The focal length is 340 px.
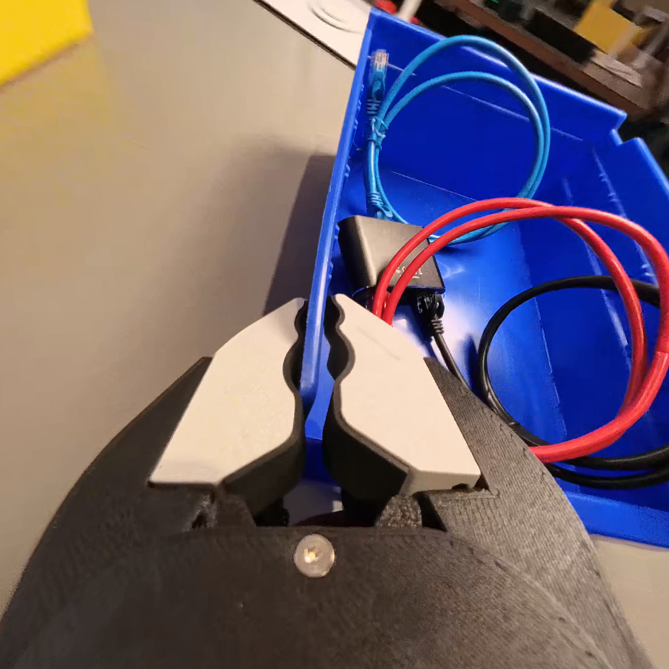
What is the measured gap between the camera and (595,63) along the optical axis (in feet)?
4.079

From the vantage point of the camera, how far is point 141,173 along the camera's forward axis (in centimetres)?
23.2

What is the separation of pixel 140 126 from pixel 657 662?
46.9cm

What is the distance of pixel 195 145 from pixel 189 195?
0.056 meters

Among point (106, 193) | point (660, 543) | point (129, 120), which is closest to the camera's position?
point (660, 543)

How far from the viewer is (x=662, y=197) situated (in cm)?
21.9

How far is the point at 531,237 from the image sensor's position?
0.992ft

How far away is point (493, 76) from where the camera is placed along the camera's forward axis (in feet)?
0.756

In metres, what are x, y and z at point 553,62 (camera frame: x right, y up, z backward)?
(0.762, 0.965, -1.188)

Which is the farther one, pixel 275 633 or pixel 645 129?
pixel 645 129

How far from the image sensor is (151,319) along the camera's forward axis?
0.620 ft

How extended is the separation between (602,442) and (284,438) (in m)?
0.147

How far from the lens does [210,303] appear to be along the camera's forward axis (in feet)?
0.670

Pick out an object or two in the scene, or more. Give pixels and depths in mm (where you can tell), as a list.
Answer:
- small black switch [380, 253]: 210 mm
- black cord [493, 326]
- coiled red cord [631, 305]
- coiled light-blue ethernet cord [527, 106]
- pale grey table [164, 166]: 241 mm
- blue bin [570, 192]: 283 mm

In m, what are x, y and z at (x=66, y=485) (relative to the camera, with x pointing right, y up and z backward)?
(-0.120, -0.066, -0.146)

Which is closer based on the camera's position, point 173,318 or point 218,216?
point 173,318

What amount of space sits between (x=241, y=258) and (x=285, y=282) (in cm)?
3.4

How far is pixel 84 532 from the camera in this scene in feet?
0.182
